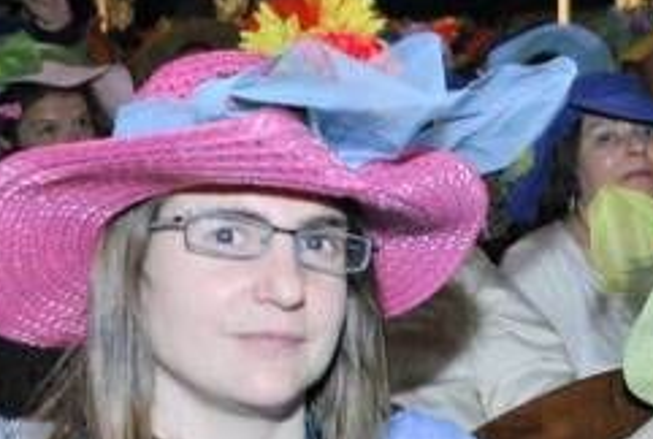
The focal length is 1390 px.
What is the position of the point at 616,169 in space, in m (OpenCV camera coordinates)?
(0.81, -0.14, 3.84)

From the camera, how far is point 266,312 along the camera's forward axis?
1573 mm

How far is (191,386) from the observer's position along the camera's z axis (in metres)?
1.63

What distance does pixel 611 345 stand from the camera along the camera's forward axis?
3516mm

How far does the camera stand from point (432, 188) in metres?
1.76

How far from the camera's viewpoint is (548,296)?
3585mm

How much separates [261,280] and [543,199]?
2571mm

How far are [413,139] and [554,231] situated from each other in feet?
6.86

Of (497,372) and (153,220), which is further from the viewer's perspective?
(497,372)

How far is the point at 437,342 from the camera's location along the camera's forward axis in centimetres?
317

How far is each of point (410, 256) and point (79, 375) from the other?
19.7 inches

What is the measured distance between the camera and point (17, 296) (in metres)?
1.83

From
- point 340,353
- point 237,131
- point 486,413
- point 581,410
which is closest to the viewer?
point 237,131

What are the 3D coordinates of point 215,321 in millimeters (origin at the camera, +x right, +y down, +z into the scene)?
(-122, 114, 1571)

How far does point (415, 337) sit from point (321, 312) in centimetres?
153

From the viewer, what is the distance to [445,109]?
163 cm

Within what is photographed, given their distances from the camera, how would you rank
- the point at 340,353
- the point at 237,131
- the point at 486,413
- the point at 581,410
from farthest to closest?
1. the point at 486,413
2. the point at 581,410
3. the point at 340,353
4. the point at 237,131

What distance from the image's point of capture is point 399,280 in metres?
2.01

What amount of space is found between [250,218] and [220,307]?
0.36 ft

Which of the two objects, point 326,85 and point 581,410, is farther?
point 581,410

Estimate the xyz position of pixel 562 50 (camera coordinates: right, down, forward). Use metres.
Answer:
(0.75, -0.54, 4.36)

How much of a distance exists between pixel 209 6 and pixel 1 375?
10.00 m

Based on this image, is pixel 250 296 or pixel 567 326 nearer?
pixel 250 296
